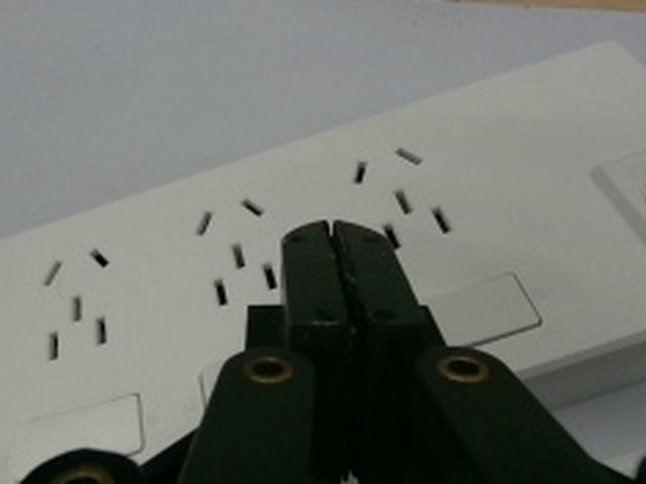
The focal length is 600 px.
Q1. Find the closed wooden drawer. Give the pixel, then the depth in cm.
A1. Can't see any closed wooden drawer

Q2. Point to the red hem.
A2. Not in view

